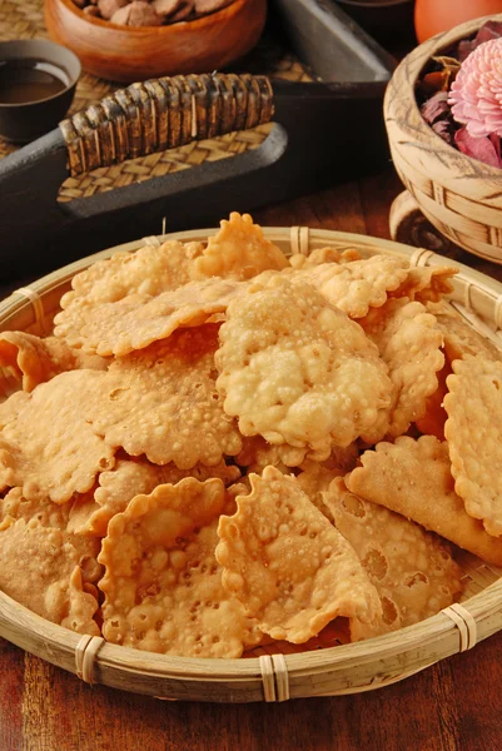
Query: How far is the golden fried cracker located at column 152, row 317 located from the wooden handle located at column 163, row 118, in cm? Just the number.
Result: 14.4
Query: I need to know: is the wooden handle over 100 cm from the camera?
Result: No.
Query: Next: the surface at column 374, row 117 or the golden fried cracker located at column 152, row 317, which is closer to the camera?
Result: golden fried cracker located at column 152, row 317
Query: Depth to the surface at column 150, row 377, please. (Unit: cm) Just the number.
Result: 60.0
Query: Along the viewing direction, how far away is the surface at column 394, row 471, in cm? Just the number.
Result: 57.4
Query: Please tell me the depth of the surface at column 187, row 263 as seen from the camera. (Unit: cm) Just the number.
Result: 66.1
